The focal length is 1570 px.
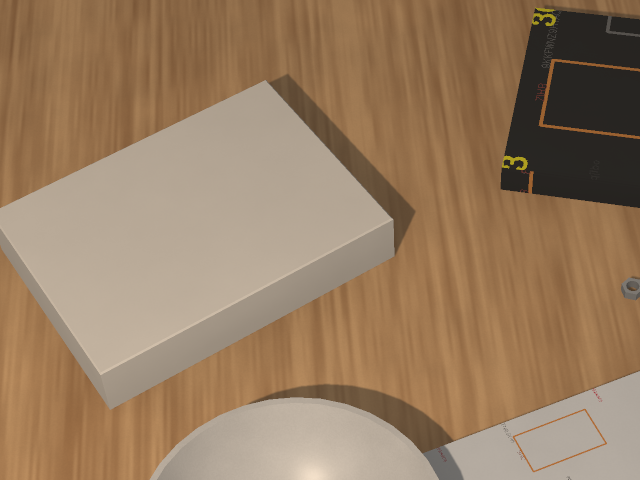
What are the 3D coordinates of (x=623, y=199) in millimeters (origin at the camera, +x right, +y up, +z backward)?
(159, 21, -820)

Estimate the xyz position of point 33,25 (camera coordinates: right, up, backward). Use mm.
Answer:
(-171, 128, -939)

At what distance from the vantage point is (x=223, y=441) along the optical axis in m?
0.711

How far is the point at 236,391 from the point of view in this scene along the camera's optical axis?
2.496ft

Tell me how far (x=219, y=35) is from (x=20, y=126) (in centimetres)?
13.0

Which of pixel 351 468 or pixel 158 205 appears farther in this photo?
pixel 158 205

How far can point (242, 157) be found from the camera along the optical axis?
81.8 cm

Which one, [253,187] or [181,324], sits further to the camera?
[253,187]

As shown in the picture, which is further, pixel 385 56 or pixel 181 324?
pixel 385 56

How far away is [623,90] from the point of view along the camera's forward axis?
0.855 meters

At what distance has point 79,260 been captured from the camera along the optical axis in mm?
779

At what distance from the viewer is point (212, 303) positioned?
2.484 feet

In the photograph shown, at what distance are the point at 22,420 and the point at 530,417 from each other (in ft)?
0.797

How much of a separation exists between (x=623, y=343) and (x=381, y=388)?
12.1cm

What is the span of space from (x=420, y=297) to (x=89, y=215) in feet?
0.568

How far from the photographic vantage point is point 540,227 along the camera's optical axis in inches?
32.16

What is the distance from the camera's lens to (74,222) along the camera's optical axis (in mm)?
795
